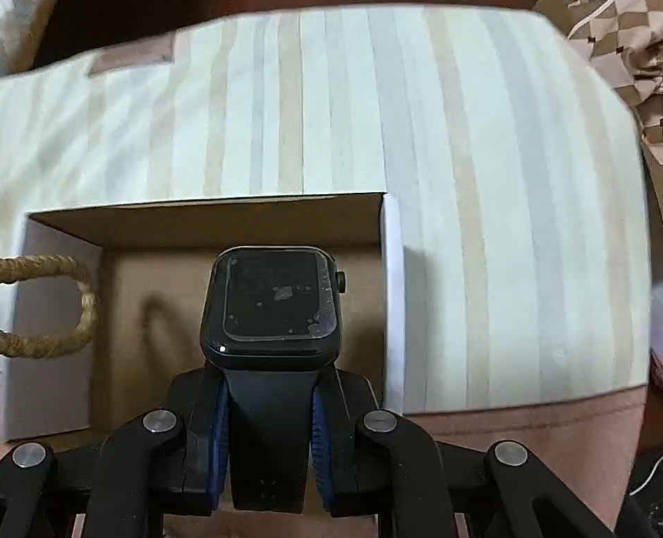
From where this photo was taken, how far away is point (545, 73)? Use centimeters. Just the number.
21.7
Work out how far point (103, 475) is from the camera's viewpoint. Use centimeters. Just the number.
6.1
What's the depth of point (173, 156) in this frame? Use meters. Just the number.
0.244
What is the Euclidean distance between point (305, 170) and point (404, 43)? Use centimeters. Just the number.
10.4
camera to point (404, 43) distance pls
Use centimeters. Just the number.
23.8
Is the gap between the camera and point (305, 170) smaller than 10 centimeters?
no
